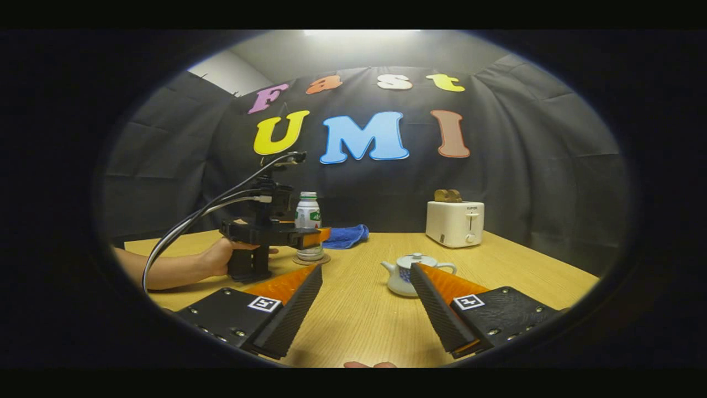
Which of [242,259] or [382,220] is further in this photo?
[382,220]

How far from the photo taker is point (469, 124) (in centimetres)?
54.3

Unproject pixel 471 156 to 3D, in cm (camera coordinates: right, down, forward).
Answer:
(53.9, -28.8, 56.8)

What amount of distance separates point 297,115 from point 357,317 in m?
0.98

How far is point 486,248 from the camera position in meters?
0.39

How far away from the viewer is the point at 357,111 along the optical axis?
652mm

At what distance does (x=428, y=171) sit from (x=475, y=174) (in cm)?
24.3

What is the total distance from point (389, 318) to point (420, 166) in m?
0.63

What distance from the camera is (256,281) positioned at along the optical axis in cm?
23.6

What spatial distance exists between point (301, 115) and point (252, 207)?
760 millimetres

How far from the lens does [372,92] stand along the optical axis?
62.8 centimetres

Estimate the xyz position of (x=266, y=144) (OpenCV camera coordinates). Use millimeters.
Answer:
(-470, -413, 731)

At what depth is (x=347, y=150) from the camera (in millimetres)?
674

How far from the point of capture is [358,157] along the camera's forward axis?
2.196ft

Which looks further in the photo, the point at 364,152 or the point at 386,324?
the point at 364,152

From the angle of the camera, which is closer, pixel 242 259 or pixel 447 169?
pixel 242 259

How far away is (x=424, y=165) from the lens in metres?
0.62
